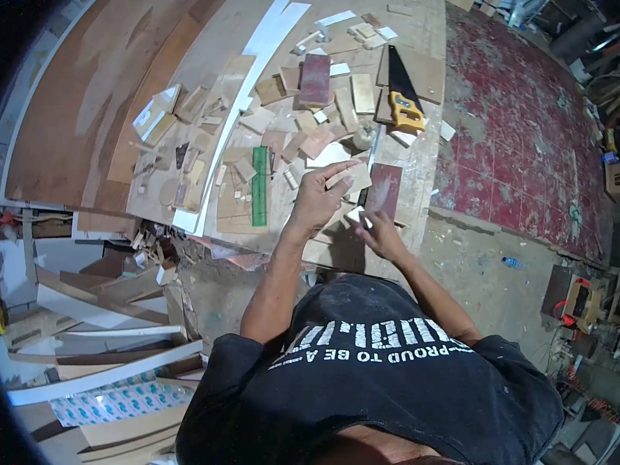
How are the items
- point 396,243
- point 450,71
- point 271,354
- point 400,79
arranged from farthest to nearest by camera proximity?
point 450,71, point 400,79, point 396,243, point 271,354

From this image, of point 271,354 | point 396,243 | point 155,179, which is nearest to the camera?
point 271,354

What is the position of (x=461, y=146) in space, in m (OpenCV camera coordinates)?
(0.953, -0.571, 1.231)

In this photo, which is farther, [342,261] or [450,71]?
[450,71]

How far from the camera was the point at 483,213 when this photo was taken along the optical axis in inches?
49.56

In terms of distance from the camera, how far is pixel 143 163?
2.488 feet

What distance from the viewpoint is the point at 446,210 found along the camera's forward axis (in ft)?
4.198

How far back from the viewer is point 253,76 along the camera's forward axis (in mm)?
708

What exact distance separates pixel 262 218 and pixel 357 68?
634 millimetres

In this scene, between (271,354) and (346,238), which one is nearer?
(271,354)

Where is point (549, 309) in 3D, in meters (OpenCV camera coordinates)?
(2.311, 0.755, 1.336)

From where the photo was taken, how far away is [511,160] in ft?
3.977

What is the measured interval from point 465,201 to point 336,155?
1.050 meters

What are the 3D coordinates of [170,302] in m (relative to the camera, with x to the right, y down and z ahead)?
(-1.046, 0.493, 1.491)

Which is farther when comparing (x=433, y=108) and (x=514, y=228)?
(x=514, y=228)

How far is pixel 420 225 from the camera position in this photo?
70.1 cm

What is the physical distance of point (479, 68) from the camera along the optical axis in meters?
1.188

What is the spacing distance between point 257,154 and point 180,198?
0.296 metres

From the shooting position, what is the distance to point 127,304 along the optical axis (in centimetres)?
122.5

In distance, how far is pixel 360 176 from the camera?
1.246 feet

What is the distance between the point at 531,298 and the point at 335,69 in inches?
88.00

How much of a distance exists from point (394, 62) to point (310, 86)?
1.128 feet

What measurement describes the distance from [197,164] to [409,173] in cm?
69.5
